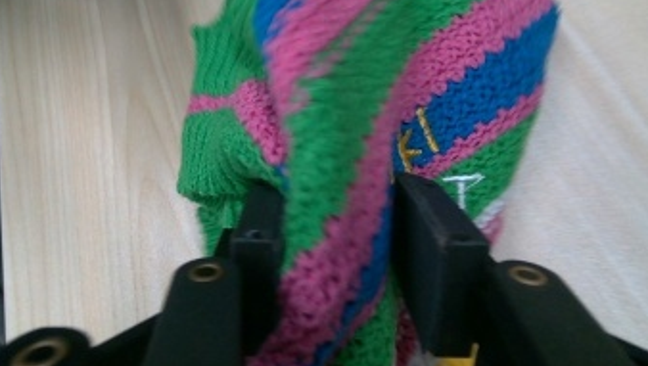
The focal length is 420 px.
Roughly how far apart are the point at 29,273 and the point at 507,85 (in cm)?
17.7

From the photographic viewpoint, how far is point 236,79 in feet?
0.330

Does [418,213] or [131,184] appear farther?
[131,184]

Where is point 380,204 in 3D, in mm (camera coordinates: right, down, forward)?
(11, 4, 84)

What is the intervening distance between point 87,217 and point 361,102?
5.02 inches

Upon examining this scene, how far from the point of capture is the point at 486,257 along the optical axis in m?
0.070

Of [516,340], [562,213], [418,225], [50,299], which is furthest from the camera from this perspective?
[50,299]

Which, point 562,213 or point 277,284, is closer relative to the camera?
point 277,284

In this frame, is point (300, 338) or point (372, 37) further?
point (372, 37)

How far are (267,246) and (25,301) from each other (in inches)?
5.33

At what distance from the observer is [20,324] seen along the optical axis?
149mm

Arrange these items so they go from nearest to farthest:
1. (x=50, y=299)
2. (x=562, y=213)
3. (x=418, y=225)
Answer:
(x=418, y=225) < (x=562, y=213) < (x=50, y=299)

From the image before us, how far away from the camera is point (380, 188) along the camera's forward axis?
8.5cm

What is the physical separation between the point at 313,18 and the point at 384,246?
1.96 inches

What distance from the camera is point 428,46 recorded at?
10.1 centimetres

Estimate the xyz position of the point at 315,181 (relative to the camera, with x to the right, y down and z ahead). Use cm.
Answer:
(-0.2, 0.0, 7.7)

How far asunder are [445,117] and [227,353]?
0.073m

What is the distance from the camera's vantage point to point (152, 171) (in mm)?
159

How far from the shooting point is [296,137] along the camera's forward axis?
0.080 metres

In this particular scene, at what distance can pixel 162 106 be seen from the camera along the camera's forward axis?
0.169 m

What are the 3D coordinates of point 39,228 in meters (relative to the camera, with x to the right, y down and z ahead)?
(-0.115, 0.019, 0.161)

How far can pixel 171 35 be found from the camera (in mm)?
180

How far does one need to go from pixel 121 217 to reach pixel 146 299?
3.4 cm
